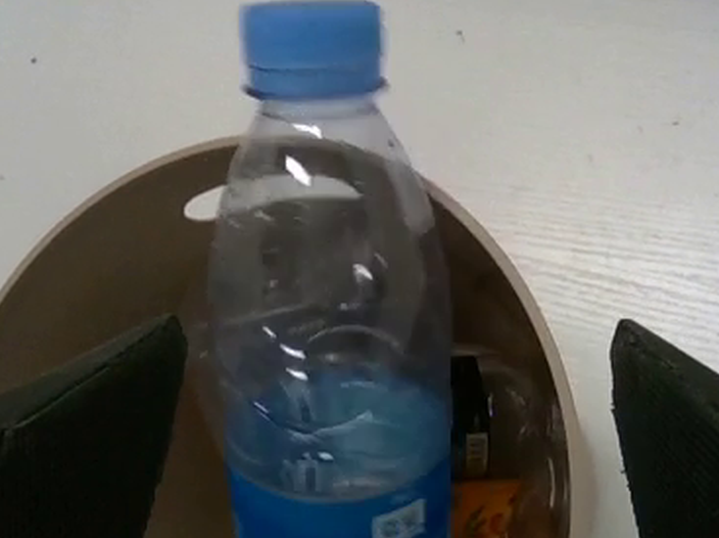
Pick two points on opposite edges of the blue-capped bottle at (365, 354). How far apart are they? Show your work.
True size: about 6.1 cm
Opposite edges: (215, 357), (448, 353)
Apparent size = sqrt((448 - 215)^2 + (357 - 353)^2) = 233 px
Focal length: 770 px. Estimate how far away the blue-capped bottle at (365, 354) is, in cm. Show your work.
Distance = focal length * true size / apparent size = 770 * 6.1 / 233 = 20.2 cm
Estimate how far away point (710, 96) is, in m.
0.447
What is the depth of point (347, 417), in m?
0.187
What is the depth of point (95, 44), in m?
0.595
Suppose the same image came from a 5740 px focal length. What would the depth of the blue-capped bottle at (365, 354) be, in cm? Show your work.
Distance = focal length * true size / apparent size = 5740 * 6.1 / 233 = 150.3 cm
